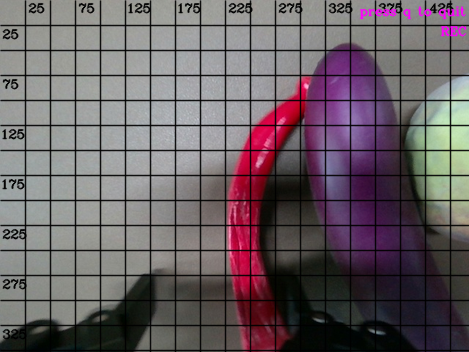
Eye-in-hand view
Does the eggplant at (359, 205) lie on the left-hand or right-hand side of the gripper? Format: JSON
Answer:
{"answer": "right"}
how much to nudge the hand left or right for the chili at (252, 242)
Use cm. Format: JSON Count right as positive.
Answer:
{"right_cm": 1.8}
